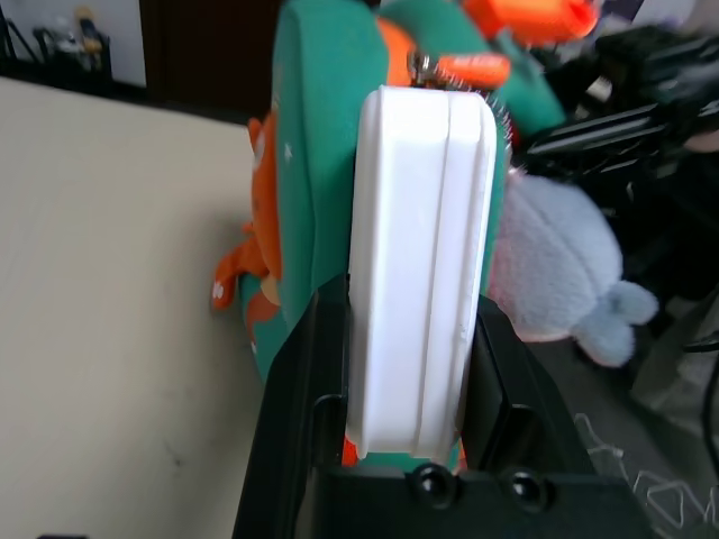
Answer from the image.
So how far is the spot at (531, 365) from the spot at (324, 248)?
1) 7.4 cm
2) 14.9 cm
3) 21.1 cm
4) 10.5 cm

1

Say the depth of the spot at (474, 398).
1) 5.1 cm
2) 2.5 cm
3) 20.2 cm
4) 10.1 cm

4

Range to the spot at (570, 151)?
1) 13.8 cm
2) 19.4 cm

2

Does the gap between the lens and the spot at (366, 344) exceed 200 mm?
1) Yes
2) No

2

